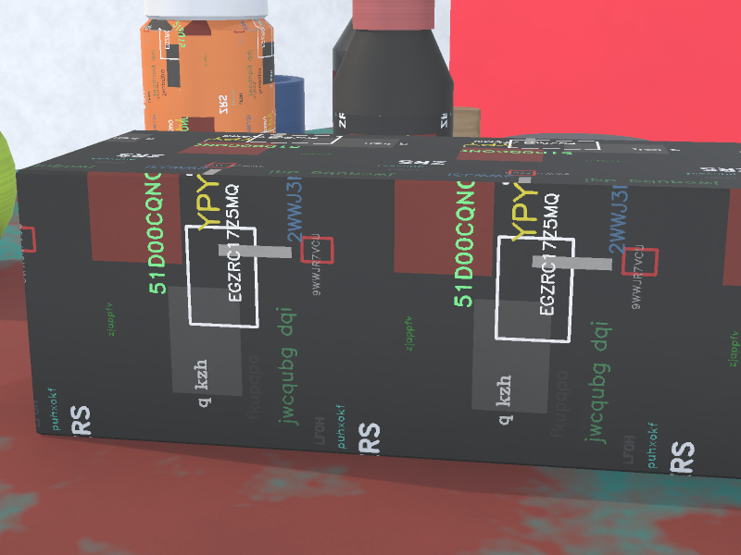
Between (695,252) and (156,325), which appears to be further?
(156,325)

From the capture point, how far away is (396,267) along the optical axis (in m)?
0.252

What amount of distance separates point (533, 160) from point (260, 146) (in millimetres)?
73

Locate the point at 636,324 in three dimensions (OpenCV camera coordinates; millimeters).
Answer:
(58, 10, 247)

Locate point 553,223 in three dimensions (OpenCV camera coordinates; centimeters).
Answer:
(4.0, -1.2, 24.4)

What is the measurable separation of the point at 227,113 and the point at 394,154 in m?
0.314

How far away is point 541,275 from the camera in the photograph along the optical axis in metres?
0.248

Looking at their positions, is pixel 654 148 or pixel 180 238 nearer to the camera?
pixel 180 238

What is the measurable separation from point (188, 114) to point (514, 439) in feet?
1.211

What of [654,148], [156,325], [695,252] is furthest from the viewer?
[654,148]

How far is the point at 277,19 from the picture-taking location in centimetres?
374.1

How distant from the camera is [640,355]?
0.816 feet

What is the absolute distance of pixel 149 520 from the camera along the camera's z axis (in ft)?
0.767

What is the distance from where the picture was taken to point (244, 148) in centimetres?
29.6

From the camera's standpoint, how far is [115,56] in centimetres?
353.2

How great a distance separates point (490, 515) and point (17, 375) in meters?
0.153

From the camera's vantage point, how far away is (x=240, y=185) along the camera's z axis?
25.3 cm

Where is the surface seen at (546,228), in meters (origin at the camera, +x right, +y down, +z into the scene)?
(0.038, -0.011, 0.245)

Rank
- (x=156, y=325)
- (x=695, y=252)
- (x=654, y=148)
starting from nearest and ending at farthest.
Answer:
(x=695, y=252) → (x=156, y=325) → (x=654, y=148)

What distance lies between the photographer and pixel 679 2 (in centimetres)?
84.9

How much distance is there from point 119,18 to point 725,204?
347.6 cm

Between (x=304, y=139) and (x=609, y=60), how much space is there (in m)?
0.634

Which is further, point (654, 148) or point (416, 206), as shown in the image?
point (654, 148)
